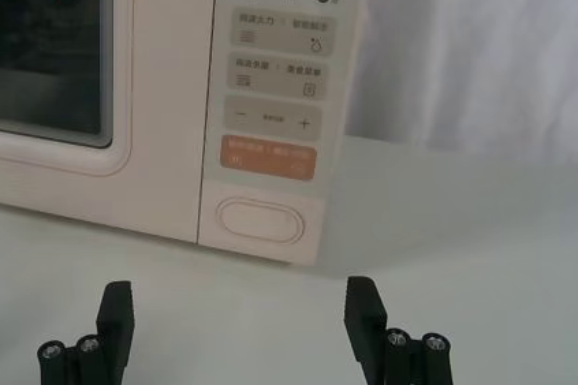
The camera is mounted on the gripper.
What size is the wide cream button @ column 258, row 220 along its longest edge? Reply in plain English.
Along its longest axis, the wide cream button @ column 258, row 220 measures 5.7cm.
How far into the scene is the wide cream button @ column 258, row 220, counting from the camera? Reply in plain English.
Relative to the camera, the wide cream button @ column 258, row 220 sits at a depth of 35.1cm.
